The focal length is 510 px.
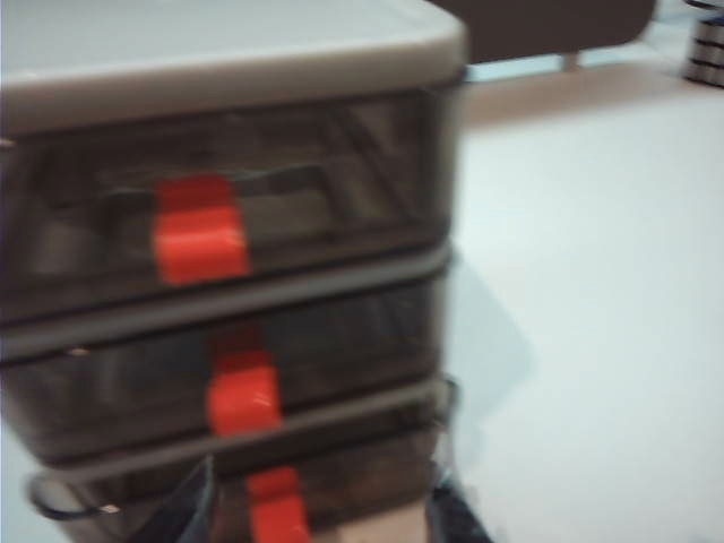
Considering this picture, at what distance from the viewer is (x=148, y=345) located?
0.433ft

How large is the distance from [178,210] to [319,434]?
0.090 meters

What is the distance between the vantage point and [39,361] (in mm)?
126

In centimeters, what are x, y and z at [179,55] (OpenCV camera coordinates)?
(-3.8, -4.3, 10.1)

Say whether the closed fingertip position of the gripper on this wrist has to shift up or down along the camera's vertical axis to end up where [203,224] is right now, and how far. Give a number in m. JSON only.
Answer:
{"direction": "up", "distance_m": 0.048}

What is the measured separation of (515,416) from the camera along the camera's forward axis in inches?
8.84

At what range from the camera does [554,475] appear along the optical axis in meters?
0.202

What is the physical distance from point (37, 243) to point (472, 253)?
25.2 cm

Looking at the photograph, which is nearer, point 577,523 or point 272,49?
point 272,49

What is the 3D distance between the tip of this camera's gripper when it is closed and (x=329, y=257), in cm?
5.5

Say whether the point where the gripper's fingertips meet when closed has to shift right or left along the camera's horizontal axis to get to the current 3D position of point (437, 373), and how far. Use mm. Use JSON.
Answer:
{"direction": "right", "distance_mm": 31}

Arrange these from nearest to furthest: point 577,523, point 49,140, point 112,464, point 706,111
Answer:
point 49,140 → point 112,464 → point 577,523 → point 706,111

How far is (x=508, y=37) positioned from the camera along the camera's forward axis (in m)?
0.530

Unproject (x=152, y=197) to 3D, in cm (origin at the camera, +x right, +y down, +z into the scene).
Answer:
(-4.8, -1.6, 11.2)

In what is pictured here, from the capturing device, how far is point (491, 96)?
1.816 feet

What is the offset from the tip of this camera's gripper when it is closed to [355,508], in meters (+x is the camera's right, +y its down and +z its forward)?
(0.003, 0.047, 0.091)

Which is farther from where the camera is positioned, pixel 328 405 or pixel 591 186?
pixel 591 186

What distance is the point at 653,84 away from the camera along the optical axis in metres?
0.577

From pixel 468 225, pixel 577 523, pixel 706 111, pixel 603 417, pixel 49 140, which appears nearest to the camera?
pixel 49 140

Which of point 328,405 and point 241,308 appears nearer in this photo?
point 241,308

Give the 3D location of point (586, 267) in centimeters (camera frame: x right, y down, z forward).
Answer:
(12.9, -0.3, 31.0)

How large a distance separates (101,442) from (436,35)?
13.7 cm

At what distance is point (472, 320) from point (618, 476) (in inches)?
3.93

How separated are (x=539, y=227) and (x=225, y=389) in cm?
26.7

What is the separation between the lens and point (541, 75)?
60.9 cm

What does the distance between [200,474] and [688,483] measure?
19.2 cm

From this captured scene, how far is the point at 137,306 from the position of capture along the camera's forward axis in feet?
0.404
